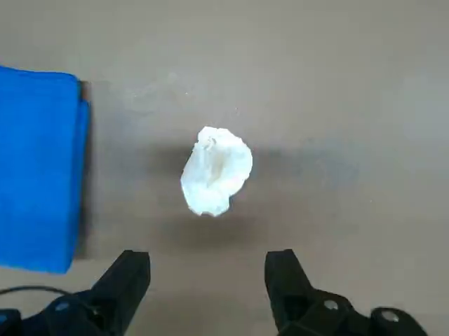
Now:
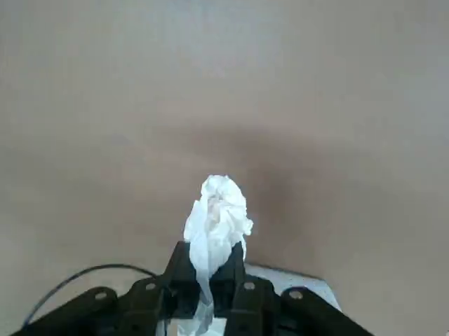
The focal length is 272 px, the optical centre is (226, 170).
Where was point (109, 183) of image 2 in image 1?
out of view
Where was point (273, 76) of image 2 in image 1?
[422, 235]
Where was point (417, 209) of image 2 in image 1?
out of view
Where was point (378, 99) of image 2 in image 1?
out of view
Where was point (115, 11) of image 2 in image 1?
[266, 201]
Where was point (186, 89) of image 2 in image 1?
[339, 261]
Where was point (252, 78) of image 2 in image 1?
[403, 240]
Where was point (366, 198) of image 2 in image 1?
out of view
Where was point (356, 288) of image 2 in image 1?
out of view
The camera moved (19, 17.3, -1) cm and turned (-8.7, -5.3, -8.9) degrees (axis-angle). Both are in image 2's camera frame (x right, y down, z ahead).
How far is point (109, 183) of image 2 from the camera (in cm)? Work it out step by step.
Same point in image 1: out of view, so can't triangulate
Depth by eye ≈ 35.9 cm
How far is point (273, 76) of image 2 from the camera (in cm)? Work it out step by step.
Same point in image 1: (422, 235)
Lens distortion: small
Corrected for the turn = (422, 235) rotated by (8.7, 5.3, 8.9) degrees = (445, 228)
Disparity in x = 445 - 273 = 172 px
Pixels from centre = 445 - 226 = 219 px
Depth = (focal length × move right - pixels from centre × move ahead) / disparity = (272 × 19 - 219 × (-1)) / 172 = (5168 - (-219)) / 172 = 5387 / 172 = 31.3 cm
